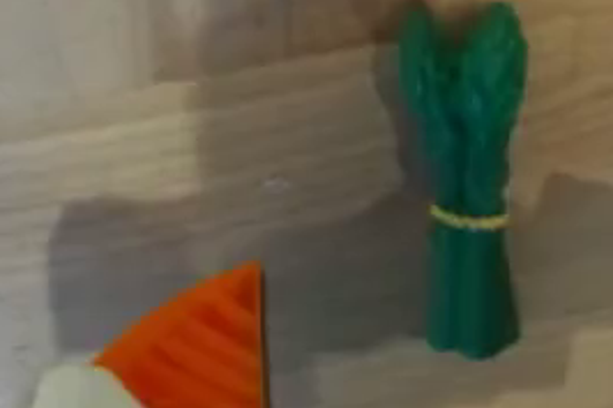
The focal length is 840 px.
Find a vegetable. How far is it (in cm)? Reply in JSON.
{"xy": [459, 176], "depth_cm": 22.4}
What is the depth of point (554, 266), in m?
0.262
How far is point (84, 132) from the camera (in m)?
0.219
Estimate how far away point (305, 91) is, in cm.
23.2
